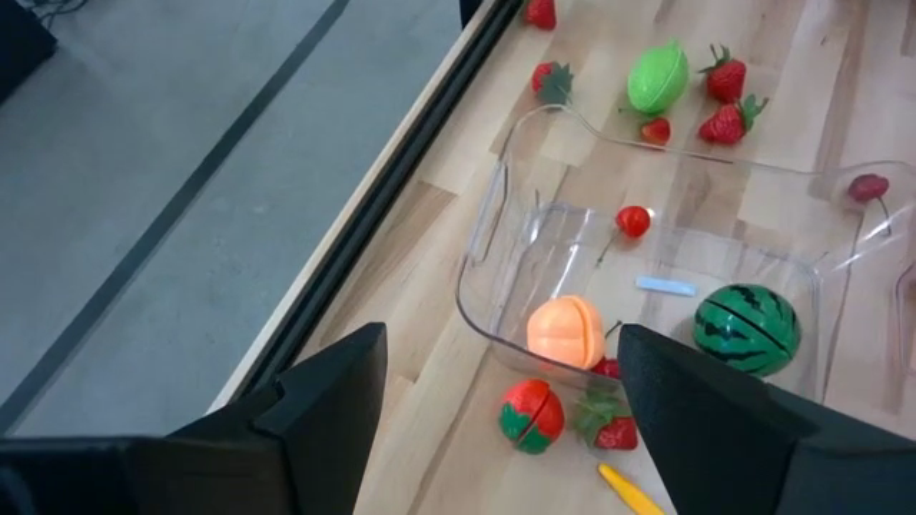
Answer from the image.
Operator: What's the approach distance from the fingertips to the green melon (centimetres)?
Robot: 16.2 centimetres
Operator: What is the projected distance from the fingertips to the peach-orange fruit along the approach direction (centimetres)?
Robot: 17.9 centimetres
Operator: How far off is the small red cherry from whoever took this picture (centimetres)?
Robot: 36.8 centimetres
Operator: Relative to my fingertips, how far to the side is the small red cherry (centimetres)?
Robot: right: 12.5 centimetres
